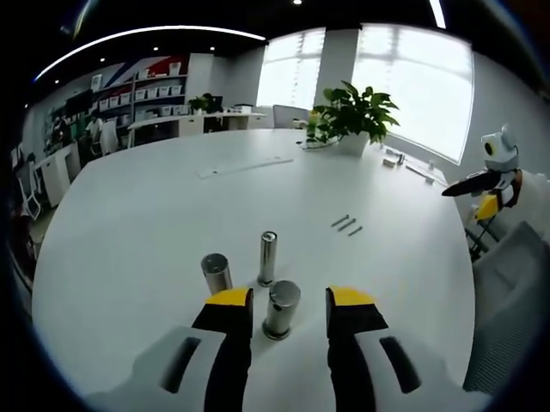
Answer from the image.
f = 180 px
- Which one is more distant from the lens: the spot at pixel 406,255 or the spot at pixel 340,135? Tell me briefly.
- The farther one is the spot at pixel 340,135.
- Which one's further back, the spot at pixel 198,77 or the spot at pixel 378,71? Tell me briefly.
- The spot at pixel 198,77 is farther.
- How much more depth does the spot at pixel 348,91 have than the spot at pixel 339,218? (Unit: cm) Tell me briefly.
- Depth difference is 38.8 cm.
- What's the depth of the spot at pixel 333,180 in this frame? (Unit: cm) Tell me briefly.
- About 45.8 cm.
